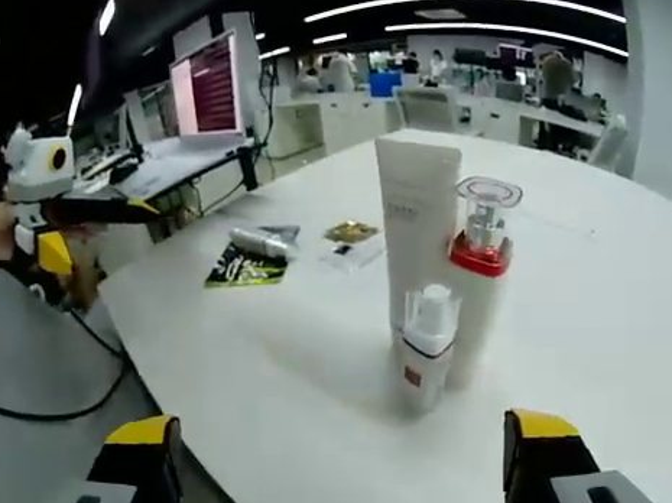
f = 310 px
How far from the camera would you say the surface at (278, 294) is? Round it.
~15 in
Taking depth into account, what's the distance between the surface at (278, 294) and the surface at (214, 45)? Round it.
~21 in
At what distance from the camera does the surface at (328, 120) appear? Round it.
~118 in
distance from camera to the surface at (100, 288)? Round it.
~18 in
